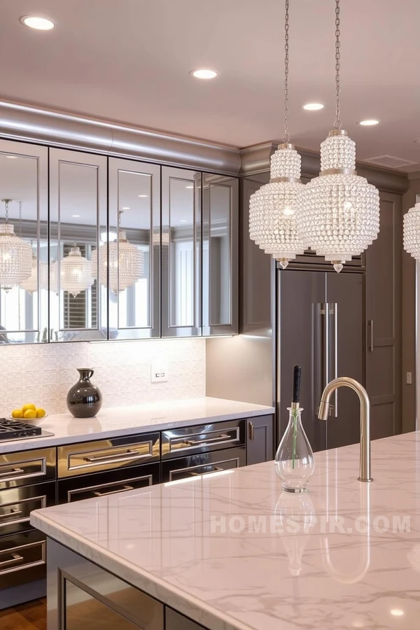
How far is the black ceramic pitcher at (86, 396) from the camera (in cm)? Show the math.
Opposite edges: (84, 368), (84, 418)
Physical span ≈ 28.5 cm
Apparent span = 418 - 368 = 50 px
Focal length ≈ 640 px
Distance = focal length · physical span / apparent span = 640 · 28.5 / 50 = 364.8 cm
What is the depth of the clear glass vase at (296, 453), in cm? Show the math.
Opposite edges: (294, 404), (294, 493)
Physical span ≈ 26.1 cm
Apparent span = 493 - 404 = 89 px
Distance = focal length · physical span / apparent span = 640 · 26.1 / 89 = 187.7 cm
